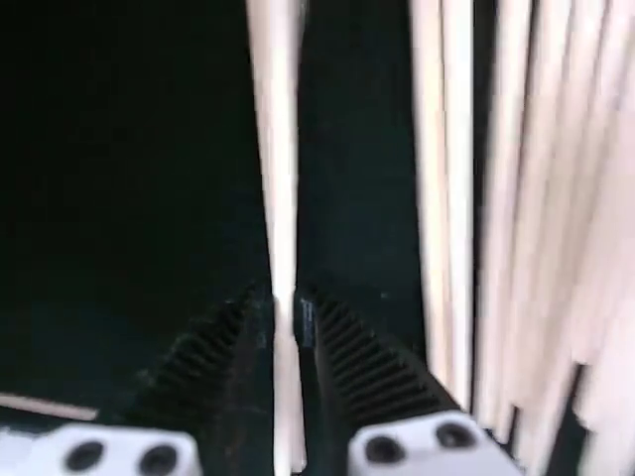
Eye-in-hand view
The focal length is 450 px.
The picture puts the spot at pixel column 352, row 393 at a depth of 0.091 metres.
Looking at the spot at pixel column 348, row 367 and the spot at pixel column 549, row 248, the camera sits closer to the spot at pixel column 348, row 367.
The camera sees the spot at pixel column 172, row 395 at a depth of 0.088 metres.
In this photo, of the spot at pixel column 49, row 404 and the spot at pixel column 68, row 452, the more distant one is the spot at pixel column 49, row 404.
Between the spot at pixel column 172, row 395 and the spot at pixel column 348, row 367, the distance is 0.037 metres.
Measured from the camera, the spot at pixel column 599, row 160 is 0.111 metres away.
The distance of the spot at pixel column 68, row 452 from the spot at pixel column 352, row 393 is about 0.050 metres.
